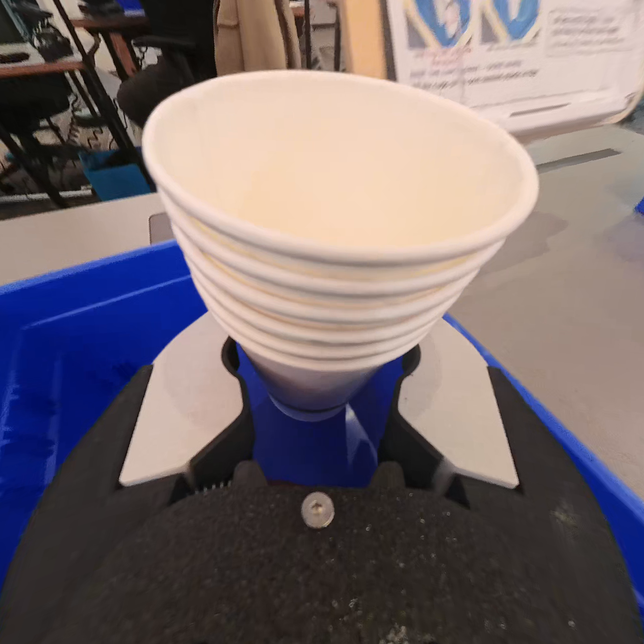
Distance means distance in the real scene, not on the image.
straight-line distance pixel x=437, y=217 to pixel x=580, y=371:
24.2 centimeters
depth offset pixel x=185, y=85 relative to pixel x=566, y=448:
113.5 centimeters
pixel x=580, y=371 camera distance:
22.7 centimeters
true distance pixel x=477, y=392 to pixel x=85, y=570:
9.2 centimeters
